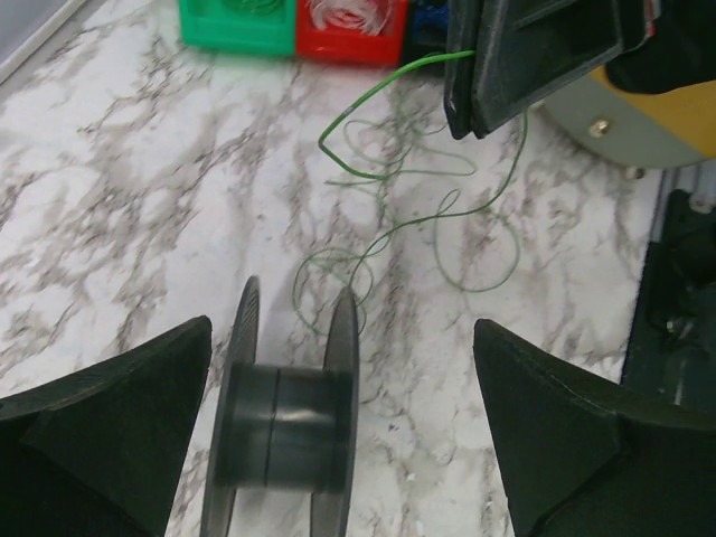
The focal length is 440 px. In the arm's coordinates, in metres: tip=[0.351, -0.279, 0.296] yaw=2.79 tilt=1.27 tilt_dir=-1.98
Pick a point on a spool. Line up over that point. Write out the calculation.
Spool: pixel (280, 414)
Where the gripper would land: (311, 389)
Gap right in the image ≈ -0.019 m
Gap up in the image ≈ -0.017 m
Image right, in the arm's axes = (cos(yaw), sin(yaw)) = (cos(2.79), sin(2.79)) = (-0.939, 0.344)
Image up, in the arm's axes = (-sin(yaw), cos(yaw)) = (-0.344, -0.939)
Move = gap right · image right + gap up · image up = -0.019 · (-0.939, 0.344) + (-0.017) · (-0.344, -0.939) = (0.024, 0.009) m
New position = tip + move = (0.351, -0.279) + (0.024, 0.009) = (0.375, -0.270) m
Distance to move = √(0.024² + 0.009²) = 0.026 m
Lined up before the move (within 0.02 m)? 0.026 ≥ 0.02, so no
